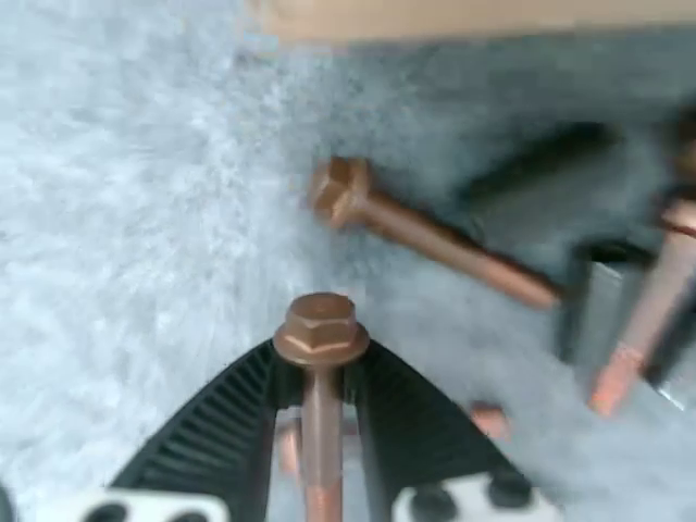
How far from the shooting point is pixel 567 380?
156 millimetres

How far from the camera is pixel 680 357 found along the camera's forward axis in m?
0.138

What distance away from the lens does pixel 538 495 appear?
76 millimetres

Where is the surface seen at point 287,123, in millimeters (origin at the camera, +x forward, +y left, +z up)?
(117, 14, 33)

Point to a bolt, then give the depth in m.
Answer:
(322,419), 0.116 m

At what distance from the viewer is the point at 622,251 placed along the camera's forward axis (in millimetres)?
124

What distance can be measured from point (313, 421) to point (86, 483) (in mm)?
113

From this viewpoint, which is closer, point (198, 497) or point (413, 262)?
point (198, 497)

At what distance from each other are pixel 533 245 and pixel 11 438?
18.0cm

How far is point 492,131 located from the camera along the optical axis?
0.386ft

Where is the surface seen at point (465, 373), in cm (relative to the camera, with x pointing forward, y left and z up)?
(15.4, -3.8, -3.5)

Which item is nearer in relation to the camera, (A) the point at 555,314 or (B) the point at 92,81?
(B) the point at 92,81

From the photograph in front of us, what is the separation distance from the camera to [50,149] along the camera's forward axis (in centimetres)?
11.9

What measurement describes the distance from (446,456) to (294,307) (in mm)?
46

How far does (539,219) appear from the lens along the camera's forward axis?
113mm

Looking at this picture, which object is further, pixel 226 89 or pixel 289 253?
pixel 289 253

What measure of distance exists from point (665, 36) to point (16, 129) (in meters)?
0.150

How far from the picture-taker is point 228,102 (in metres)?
0.114
